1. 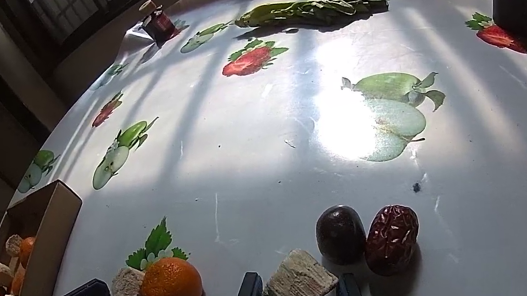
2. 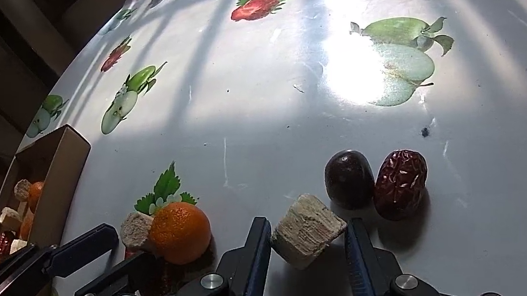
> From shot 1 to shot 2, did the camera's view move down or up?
down
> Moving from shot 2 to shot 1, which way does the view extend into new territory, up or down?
up
